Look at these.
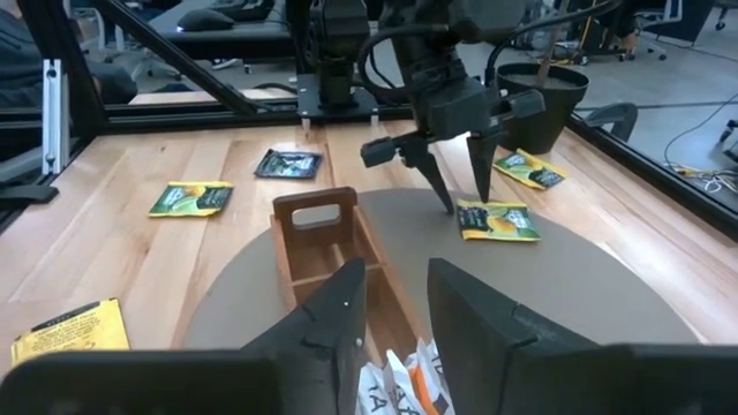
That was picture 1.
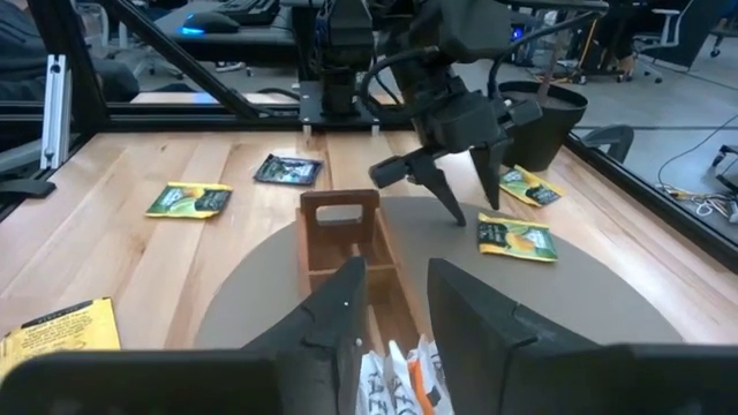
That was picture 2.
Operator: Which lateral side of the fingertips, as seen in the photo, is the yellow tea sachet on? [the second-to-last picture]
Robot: right
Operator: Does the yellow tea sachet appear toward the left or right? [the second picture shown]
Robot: right
